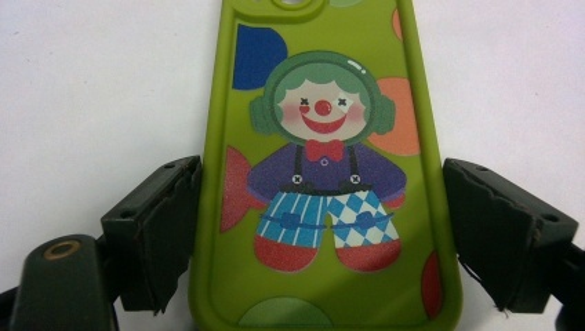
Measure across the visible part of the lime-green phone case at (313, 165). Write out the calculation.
Real size ≈ 6.9 cm
Endpoints: (203, 165), (439, 165)
Apparent size = 439 - 203 = 236 px
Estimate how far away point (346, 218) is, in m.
0.083
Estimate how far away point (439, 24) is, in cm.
12.8
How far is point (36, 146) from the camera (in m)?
0.108
